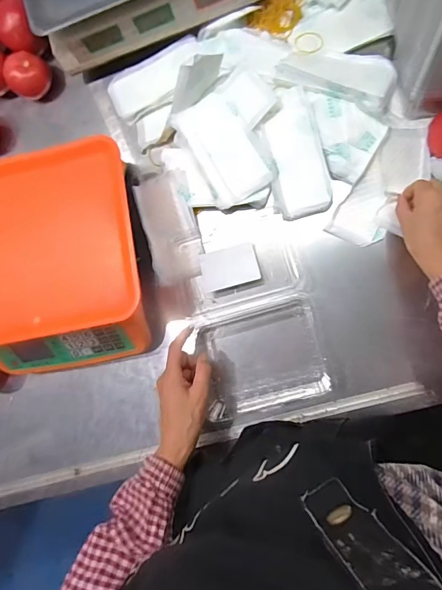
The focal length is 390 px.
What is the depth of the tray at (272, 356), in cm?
53.1
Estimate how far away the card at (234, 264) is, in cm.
55.2
